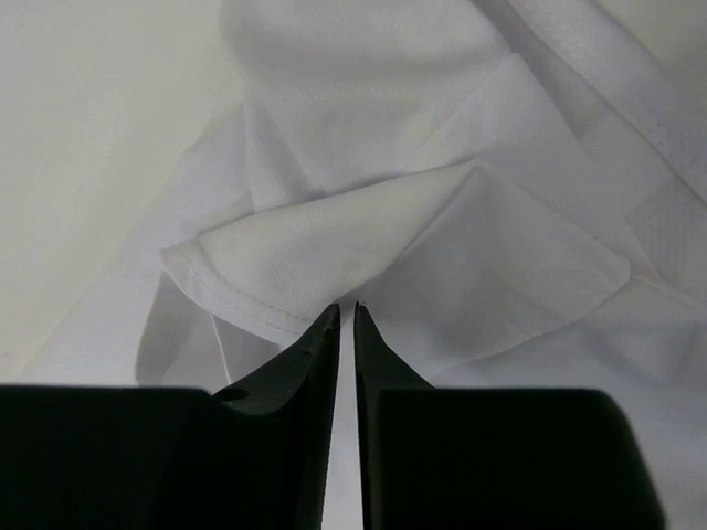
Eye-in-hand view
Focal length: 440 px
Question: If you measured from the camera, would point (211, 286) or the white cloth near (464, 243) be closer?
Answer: white cloth near (464, 243)

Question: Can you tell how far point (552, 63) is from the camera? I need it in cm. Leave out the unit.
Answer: 12.1

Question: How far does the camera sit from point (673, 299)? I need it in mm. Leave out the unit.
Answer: 118

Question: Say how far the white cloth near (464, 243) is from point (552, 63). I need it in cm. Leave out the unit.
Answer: 5.6

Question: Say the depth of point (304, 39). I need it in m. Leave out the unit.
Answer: 0.136

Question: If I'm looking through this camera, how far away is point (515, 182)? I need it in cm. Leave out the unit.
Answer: 12.5

